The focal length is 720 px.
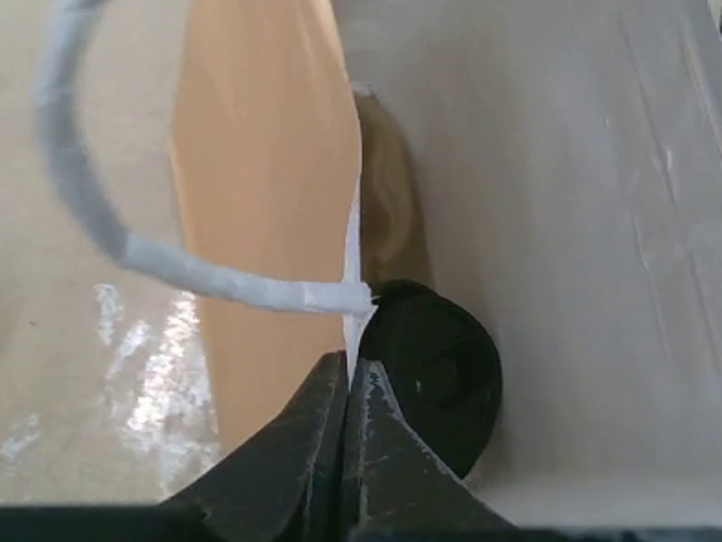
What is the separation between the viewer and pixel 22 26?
411mm

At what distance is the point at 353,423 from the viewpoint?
0.353 feet

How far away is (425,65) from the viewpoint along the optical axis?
13.85 inches

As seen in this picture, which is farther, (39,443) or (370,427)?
(39,443)

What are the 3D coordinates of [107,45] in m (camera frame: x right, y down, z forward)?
(-0.147, -0.131, 0.418)

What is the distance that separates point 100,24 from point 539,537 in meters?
0.447

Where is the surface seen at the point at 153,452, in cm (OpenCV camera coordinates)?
(-10.7, 9.4, 37.5)

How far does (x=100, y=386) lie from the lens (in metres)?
0.377

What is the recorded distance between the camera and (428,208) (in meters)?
0.376

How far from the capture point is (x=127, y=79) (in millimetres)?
416

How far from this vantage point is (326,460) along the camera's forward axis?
9.3 cm

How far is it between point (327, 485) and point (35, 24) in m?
0.411

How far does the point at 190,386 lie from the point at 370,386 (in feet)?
0.919

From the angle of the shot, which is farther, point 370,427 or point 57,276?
point 57,276

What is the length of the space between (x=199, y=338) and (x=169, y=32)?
0.605ft

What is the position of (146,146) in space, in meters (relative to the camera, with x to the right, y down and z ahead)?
(-0.122, -0.071, 0.410)

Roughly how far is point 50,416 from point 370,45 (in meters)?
0.250

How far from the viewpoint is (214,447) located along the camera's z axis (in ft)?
1.249

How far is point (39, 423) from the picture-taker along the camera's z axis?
14.46 inches
